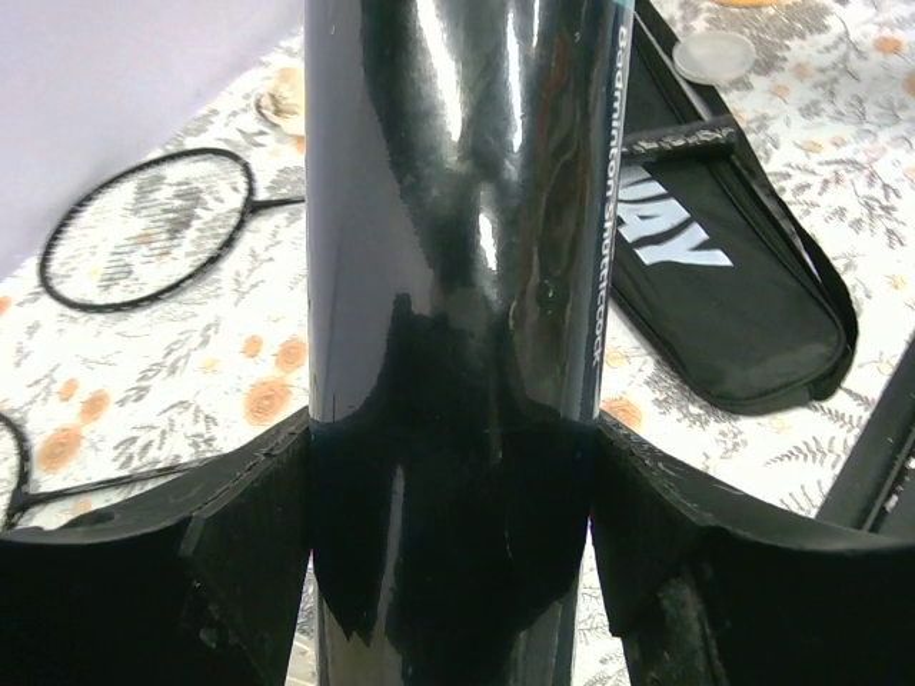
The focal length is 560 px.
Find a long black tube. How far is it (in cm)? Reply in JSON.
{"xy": [465, 120], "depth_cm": 8.6}
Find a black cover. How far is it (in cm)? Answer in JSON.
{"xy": [725, 285], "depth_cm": 35.8}
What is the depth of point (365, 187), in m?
0.092
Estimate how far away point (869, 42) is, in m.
0.457
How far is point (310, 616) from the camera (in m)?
0.334
